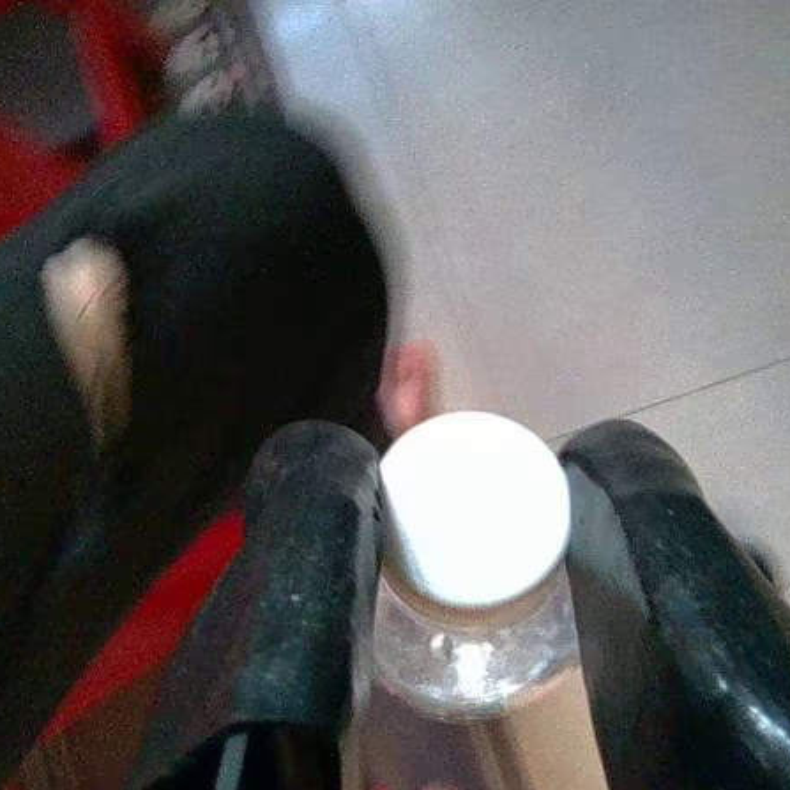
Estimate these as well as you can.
the white cap at pixel (476, 490) how wide
Use millimetres. Tell me briefly.
=> About 23 mm.
how far is the white cap at pixel (476, 490) from the bottle at pixel (469, 649) in real life
Use millimetres. Tell me briefly.
=> I get 27 mm.
